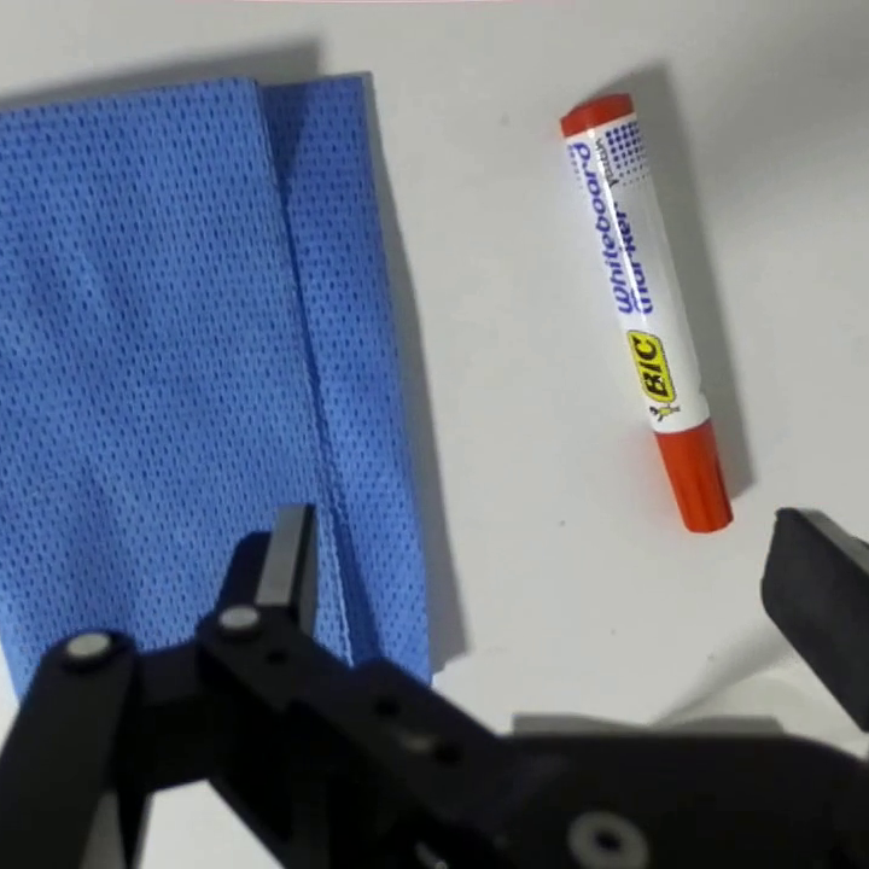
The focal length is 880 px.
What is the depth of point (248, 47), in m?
0.25
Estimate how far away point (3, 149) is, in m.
0.23
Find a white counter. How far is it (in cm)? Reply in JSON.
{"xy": [502, 361], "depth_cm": 27.4}
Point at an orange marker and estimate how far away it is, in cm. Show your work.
Location: (643, 291)
Edge pixels: (592, 98), (704, 532)
Apparent size = sqrt((704 - 592)**2 + (532 - 98)**2) = 448 px
Physical size ~ 13.6 cm
Depth = focal length * physical size / apparent size = 880 * 13.6 / 448 = 26.7 cm
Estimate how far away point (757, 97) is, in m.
0.26
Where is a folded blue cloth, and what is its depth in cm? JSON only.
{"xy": [111, 350], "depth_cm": 25.5}
